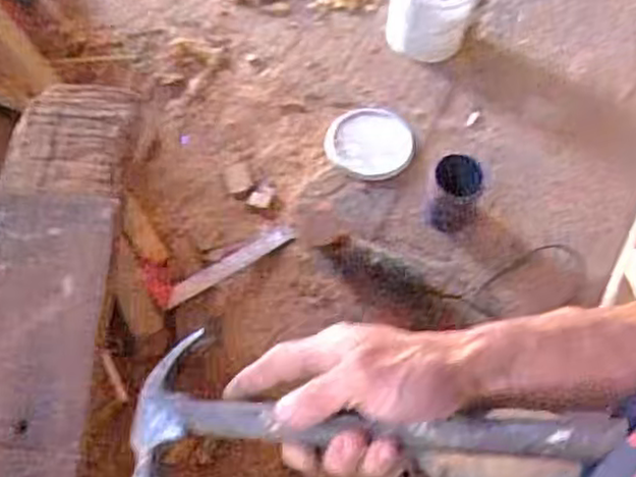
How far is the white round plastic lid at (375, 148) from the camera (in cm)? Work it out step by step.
Edge pixels: (323, 145), (416, 145)
Real span ≈ 19.5 cm
Span in the image = 416 - 323 = 93 px
Focal length ≈ 730 px
Distance = focal length × real span / span in the image = 730 × 19.5 / 93 = 153.1 cm
